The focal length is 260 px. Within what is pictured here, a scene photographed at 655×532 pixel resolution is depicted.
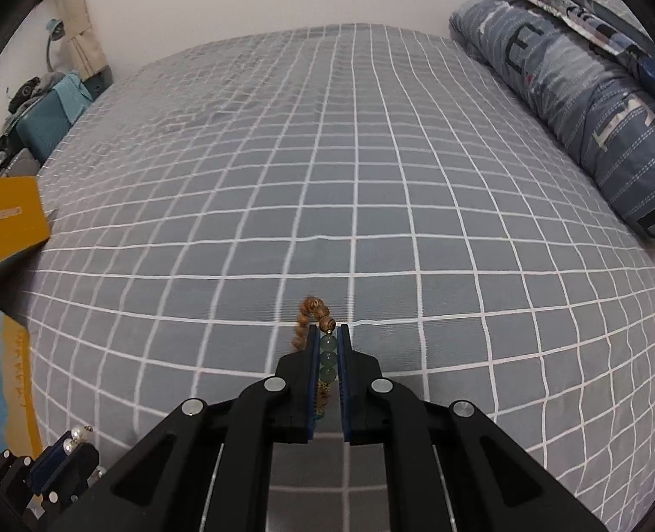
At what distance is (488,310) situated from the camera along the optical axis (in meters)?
0.168

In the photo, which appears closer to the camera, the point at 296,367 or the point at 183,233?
the point at 296,367

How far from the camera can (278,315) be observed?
0.175 meters

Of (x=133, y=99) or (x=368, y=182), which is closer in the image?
(x=368, y=182)

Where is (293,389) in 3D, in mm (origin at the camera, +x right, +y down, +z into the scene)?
(-11, 40, 78)

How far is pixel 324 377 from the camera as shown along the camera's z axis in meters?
0.108

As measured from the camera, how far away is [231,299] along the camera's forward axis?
183mm

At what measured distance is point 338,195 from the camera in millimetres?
242

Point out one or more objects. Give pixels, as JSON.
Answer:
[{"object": "wooden bead bracelet", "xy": [310, 312]}, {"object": "teal bag", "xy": [46, 115]}, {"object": "blue patterned quilt", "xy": [581, 97]}, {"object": "pearls", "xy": [78, 436]}]

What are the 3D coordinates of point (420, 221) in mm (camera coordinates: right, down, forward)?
(81, -39, 219)

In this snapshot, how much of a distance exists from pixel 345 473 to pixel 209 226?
22.6 cm

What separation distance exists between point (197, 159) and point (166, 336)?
0.244m

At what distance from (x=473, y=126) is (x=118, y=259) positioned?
1.720ft

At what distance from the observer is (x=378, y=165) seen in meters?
0.271

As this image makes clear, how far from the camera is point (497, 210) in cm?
22.6

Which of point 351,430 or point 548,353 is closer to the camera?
point 351,430

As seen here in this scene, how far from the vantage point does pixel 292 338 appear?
0.165 meters

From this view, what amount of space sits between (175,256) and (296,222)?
11.5cm
